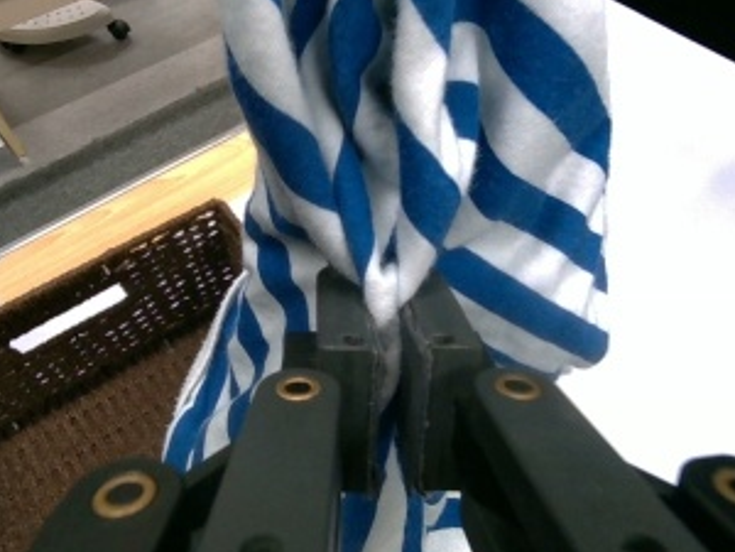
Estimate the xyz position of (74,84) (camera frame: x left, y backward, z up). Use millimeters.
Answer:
(889, -1530, 581)

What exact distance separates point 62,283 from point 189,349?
0.394 feet

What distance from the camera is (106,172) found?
4.425 ft

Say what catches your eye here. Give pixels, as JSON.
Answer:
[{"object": "thin white strip", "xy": [67, 317]}]

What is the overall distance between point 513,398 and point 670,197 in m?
0.537

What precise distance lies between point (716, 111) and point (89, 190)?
130.8cm

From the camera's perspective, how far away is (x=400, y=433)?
94 mm

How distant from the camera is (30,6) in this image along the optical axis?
1.174 metres

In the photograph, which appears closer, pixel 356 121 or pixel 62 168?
pixel 356 121

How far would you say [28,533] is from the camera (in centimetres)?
33.6

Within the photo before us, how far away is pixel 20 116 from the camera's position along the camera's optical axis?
1.451 meters

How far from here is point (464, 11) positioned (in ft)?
0.280

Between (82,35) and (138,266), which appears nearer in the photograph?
(138,266)

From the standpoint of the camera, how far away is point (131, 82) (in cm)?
153.8

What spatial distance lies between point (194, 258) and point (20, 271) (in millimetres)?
233

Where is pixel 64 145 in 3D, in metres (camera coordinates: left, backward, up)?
(0.835, -1.389, 0.359)

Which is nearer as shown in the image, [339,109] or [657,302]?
[339,109]

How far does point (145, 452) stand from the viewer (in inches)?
14.40
